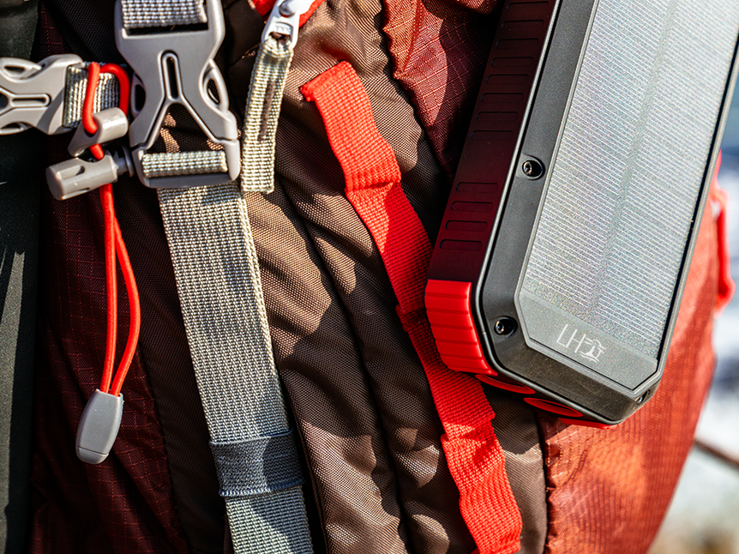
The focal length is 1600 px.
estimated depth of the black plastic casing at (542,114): 47 cm
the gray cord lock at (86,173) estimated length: 2 cm
